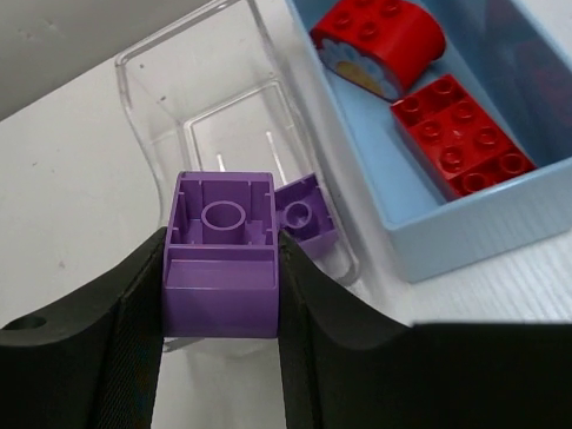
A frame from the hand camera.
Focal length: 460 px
Sorting by position in the frame with the lowest in the image listed first, which of the red rounded lego at [377, 40] or the purple lego at [220, 294] comes first?
Answer: the purple lego
Should the photographer's focus distance for the red rounded lego at [377, 40] be set nearer or farther compared with that for the purple lego at [220, 294]?
Answer: farther
Would shifting the red rounded lego at [377, 40] to the left, in the camera's view, reduce its clearance from the purple lego at [220, 294]?
Answer: yes
In a horizontally mirrored copy of this shot, the red rounded lego at [377, 40] sits on which side of the purple lego at [220, 294], right or left?
Answer: left
